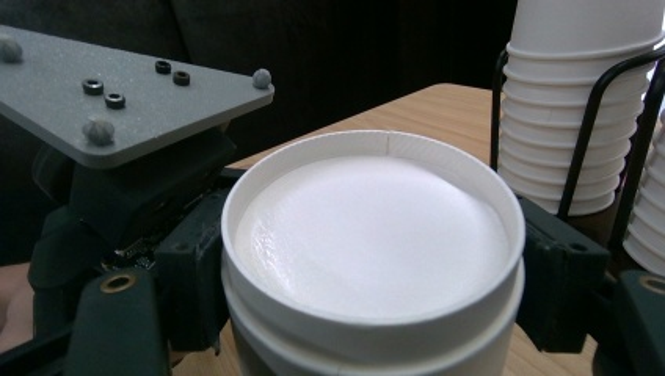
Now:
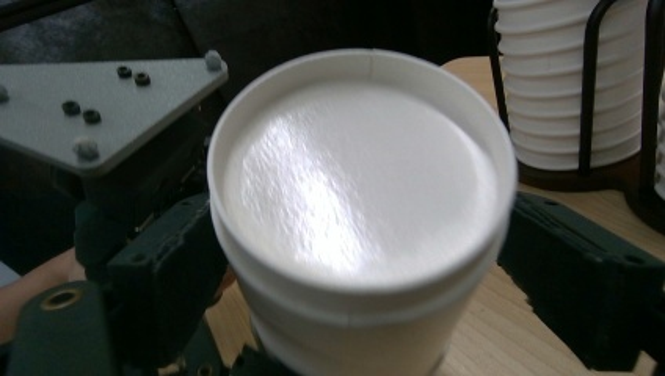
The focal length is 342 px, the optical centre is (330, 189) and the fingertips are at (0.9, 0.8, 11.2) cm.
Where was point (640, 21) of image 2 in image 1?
[636, 93]
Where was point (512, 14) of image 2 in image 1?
[522, 63]
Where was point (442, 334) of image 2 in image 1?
out of view
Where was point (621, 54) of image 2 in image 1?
[615, 119]
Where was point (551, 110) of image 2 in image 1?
[542, 158]
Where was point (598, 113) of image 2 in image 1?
[585, 168]
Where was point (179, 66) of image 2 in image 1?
[225, 77]
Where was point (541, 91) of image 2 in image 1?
[536, 139]
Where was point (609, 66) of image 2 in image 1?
[603, 128]
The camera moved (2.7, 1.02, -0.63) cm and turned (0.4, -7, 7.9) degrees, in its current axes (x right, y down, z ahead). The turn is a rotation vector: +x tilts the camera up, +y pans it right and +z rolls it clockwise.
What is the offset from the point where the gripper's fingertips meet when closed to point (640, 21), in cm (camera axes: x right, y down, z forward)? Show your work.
In image 1: (636, 93)
Lens distortion: small
Without the rotation = (636, 93) rotated by (-0.4, 7, -7.9) degrees = (701, 34)
Parallax in x = 701 − 640 = 61 px
Pixels from centre = 701 − 330 = 371 px
Depth = (focal length × move right − pixels from centre × move ahead) ÷ parallax = (342 × 2.7 − 371 × (-0.63)) ÷ 61 = (923.4 − (-233.73)) ÷ 61 = 1157.13 ÷ 61 = 19.0 cm
Right of the camera = (x − centre x) × depth ÷ focal length = (640 − 330) × 19.0 ÷ 342 = 17.2 cm
Down from the camera = (y − centre y) × depth ÷ focal length = (21 − 189) × 19.0 ÷ 342 = -9.3 cm
From the fingertips = (right, down, depth) − fingertips = (17.2, -9.3, 19.0) − (0.9, 0.8, 11.2) = (16.3, -10.1, 7.8) cm
Between the fingers? no
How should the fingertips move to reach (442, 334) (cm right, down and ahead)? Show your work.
In image 1: out of view, so can't triangulate
Depth by eye ≈ 8.1 cm
Right of the camera = (x − centre x) × depth ÷ focal length = (442 − 330) × 8.1 ÷ 342 = 2.7 cm
Down from the camera = (y − centre y) × depth ÷ focal length = (334 − 189) × 8.1 ÷ 342 = 3.4 cm
From the fingertips = (right, down, depth) − fingertips = (2.7, 3.4, 8.1) − (0.9, 0.8, 11.2) = (1.8, 2.6, -3.1) cm
Between the fingers? maybe
